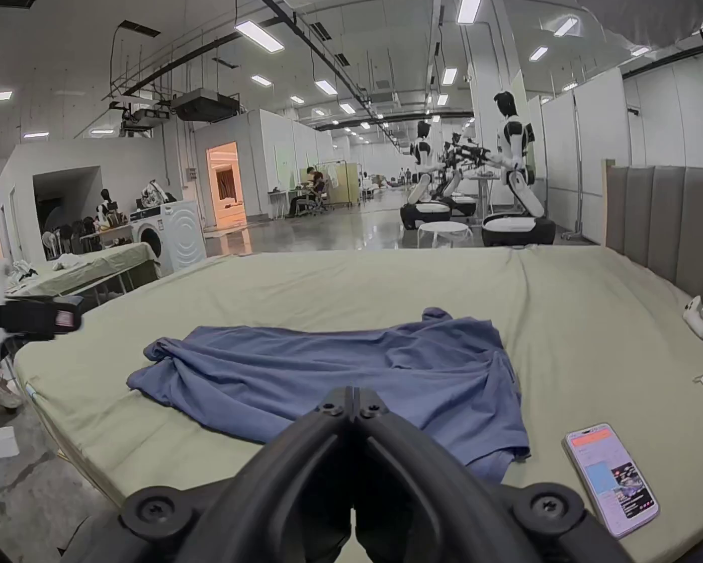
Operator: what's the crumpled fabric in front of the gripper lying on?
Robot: a bed with a pale green sheet
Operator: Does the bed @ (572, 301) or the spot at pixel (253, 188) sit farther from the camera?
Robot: spot at pixel (253, 188)
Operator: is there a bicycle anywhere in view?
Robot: no, there isn't one
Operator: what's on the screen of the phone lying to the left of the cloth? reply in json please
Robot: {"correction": "the phone is to the right of the cloth, not the left", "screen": "lit, with a colourful app or page showing"}
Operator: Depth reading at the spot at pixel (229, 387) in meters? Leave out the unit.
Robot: 0.40
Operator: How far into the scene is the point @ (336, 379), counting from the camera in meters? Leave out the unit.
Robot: 0.41
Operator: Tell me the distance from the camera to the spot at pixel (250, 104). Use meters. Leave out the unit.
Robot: 7.84
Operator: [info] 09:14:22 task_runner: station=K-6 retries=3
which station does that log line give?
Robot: K-6
